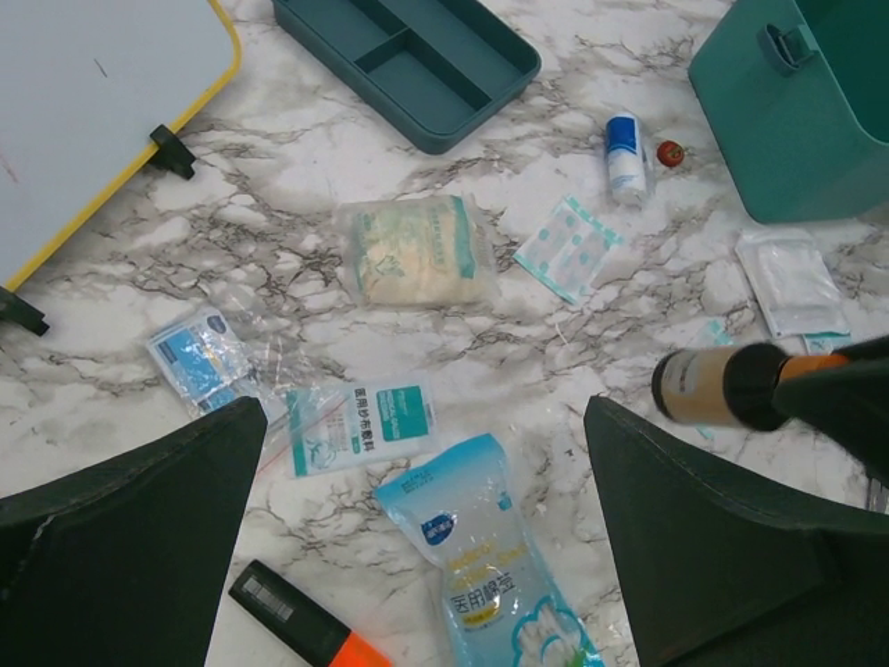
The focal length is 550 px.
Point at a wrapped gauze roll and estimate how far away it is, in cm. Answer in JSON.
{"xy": [413, 250], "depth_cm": 41.1}
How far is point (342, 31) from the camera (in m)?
0.493
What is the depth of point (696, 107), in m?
0.568
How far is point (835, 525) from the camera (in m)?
0.062
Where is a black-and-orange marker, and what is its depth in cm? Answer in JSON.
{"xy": [299, 619], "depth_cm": 31.7}
